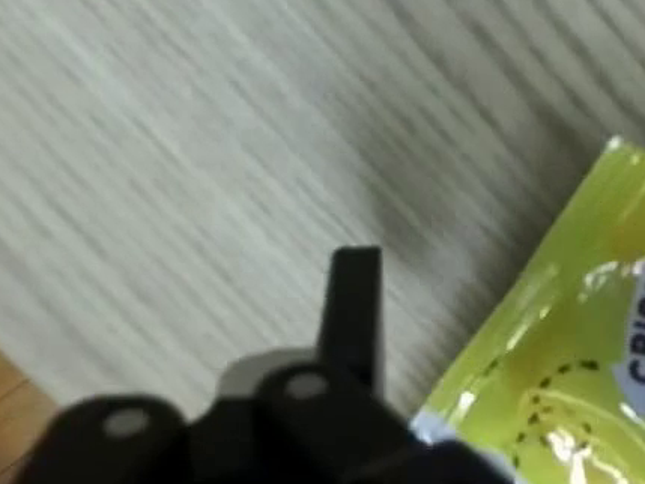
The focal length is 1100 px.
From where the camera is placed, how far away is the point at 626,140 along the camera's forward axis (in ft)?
0.55

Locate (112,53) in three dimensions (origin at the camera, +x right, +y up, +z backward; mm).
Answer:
(-34, 31, -179)

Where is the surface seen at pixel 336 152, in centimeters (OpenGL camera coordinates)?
(0.2, 1.5, -17.8)

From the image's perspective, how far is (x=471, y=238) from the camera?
0.18m

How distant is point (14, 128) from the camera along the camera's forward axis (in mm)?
187

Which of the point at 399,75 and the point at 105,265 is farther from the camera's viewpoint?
the point at 105,265

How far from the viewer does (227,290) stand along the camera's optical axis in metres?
0.19

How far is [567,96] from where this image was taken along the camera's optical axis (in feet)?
0.55

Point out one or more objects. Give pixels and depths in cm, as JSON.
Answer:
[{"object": "table", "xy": [196, 24], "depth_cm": 17.5}]

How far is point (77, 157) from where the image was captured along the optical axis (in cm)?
18.7

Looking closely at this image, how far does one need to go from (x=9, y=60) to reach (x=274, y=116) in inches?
1.75

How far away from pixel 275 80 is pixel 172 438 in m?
0.08

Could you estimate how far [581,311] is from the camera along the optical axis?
176 millimetres

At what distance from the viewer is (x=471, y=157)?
0.571 feet

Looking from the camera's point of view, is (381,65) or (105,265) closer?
(381,65)

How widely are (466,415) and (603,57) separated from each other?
0.06 metres

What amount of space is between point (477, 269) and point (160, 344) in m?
0.06

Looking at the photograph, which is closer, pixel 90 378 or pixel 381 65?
pixel 381 65
